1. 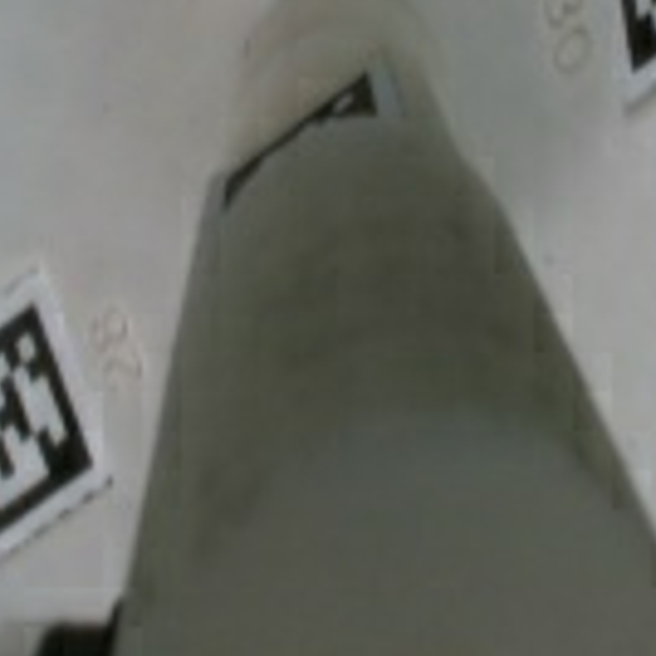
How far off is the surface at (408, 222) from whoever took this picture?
Looks like 0.062 m.
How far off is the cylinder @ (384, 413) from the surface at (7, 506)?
About 0.121 m, straight-line.
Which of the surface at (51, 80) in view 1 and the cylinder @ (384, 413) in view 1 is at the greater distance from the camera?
The surface at (51, 80) in view 1 is deeper.
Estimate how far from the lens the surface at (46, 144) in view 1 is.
It's about 0.134 m away.
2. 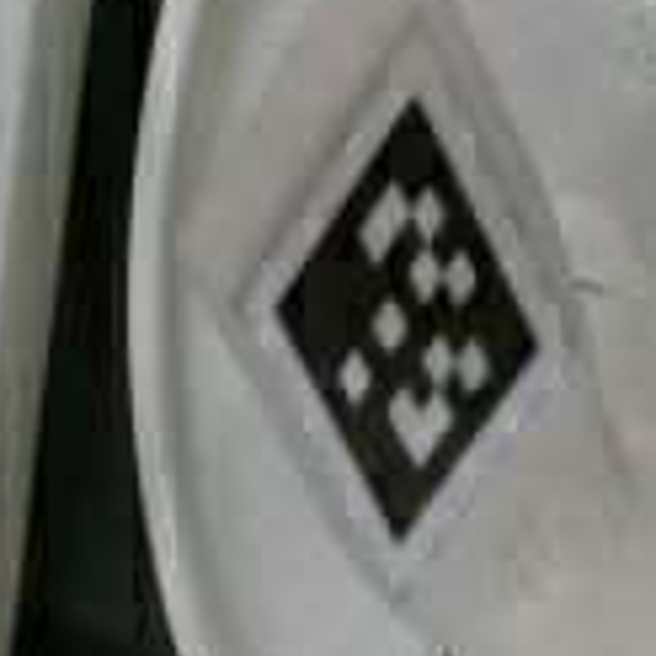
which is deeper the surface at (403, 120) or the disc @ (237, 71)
The disc @ (237, 71), I'd say.
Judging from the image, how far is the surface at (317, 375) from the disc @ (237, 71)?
Approximately 0.117 m.
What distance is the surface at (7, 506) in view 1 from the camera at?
Its depth is about 0.149 m.
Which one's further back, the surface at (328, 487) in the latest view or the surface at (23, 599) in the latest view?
I think the surface at (23, 599) in the latest view.
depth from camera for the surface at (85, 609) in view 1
I'd say 0.154 m.
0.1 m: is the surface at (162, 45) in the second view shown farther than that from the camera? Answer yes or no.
yes
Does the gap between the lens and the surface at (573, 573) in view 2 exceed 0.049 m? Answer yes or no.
yes
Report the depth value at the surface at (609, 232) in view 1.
The surface at (609, 232) in view 1 sits about 0.137 m away.
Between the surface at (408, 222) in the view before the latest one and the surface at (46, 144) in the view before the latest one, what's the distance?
Roughly 0.089 m.
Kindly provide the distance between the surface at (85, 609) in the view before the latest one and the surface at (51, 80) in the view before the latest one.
Looks like 0.057 m.
